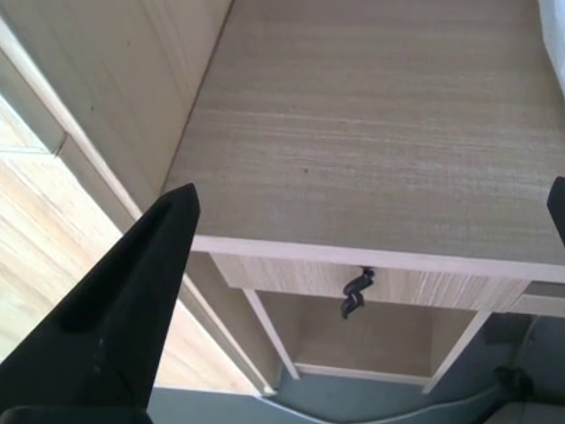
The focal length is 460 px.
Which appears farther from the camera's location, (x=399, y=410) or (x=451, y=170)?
(x=399, y=410)

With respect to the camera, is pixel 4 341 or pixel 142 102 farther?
pixel 4 341

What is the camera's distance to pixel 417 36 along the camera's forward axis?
1.473ft

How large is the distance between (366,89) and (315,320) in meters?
0.567

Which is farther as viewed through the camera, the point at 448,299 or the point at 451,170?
the point at 448,299

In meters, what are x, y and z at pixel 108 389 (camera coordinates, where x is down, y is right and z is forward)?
(0.031, -0.031, 0.083)

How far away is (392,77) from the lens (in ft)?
1.383

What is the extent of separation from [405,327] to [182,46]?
0.664 metres

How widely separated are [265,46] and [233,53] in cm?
3.3

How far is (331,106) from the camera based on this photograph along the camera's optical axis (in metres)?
0.408

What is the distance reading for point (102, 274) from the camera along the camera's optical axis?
0.311 feet

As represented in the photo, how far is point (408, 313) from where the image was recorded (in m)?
0.862

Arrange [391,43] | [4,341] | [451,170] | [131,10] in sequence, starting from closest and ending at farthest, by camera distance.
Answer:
[131,10] < [451,170] < [391,43] < [4,341]

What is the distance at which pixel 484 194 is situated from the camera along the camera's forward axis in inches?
13.48

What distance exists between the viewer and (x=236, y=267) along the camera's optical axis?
0.433m

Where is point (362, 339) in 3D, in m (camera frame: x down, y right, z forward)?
(0.244, 0.152, 0.852)

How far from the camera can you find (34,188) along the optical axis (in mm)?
305

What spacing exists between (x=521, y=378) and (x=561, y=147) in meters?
0.697

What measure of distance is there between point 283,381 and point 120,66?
78.3 cm

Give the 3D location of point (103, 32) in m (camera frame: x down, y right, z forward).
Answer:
(-0.109, -0.108, 0.289)

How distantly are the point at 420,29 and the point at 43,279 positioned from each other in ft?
1.445

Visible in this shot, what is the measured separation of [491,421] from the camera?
33.29 inches

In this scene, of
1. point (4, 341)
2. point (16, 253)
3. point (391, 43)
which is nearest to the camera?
point (16, 253)
